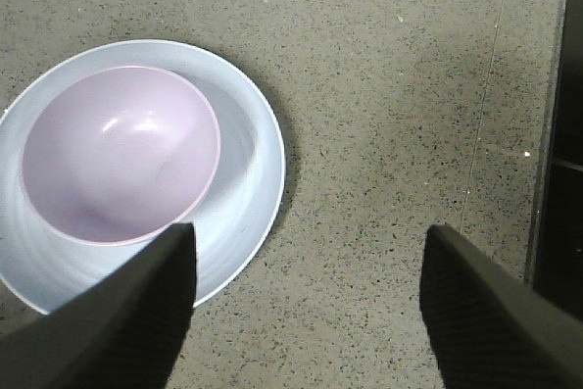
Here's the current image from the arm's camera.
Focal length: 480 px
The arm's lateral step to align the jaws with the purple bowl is 15.0 centimetres to the left.
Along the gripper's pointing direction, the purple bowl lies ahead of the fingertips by 25.5 centimetres.
